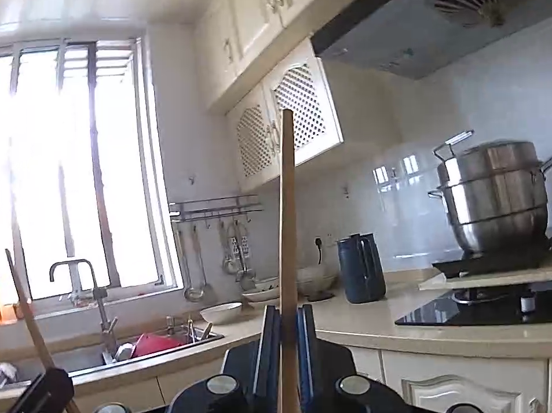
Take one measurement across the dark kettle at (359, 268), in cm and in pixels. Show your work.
Real span ~ 13.9 cm
Edge pixels: (341, 273), (380, 264)
Span in the image = sqrt((380 - 341)**2 + (273 - 264)**2) = 40 px
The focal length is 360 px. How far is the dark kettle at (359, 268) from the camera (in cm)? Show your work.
Depth = focal length * real span / span in the image = 360 * 13.9 / 40 = 125.1 cm
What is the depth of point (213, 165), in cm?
171.0
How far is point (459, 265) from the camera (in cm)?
76.8
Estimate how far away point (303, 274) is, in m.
1.65
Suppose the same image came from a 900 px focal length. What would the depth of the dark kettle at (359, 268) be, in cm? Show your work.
Depth = focal length * real span / span in the image = 900 * 13.9 / 40 = 312.8 cm
